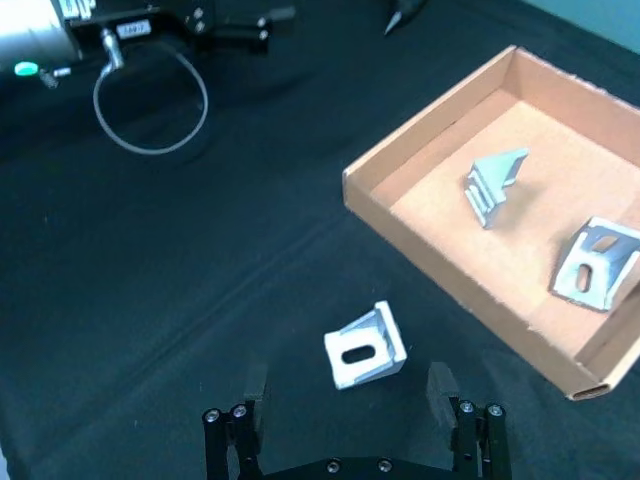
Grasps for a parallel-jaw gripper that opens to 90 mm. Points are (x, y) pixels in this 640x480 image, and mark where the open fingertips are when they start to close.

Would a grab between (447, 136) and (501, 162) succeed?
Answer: No

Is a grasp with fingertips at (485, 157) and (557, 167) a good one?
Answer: No

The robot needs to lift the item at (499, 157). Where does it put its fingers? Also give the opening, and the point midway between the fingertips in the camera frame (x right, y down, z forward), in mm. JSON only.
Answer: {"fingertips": [[452, 175], [511, 204]], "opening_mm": 48, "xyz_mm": [124, -39, 300]}

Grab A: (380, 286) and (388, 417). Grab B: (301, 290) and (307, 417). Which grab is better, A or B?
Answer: A

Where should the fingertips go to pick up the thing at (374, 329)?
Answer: [[362, 351], [407, 338]]

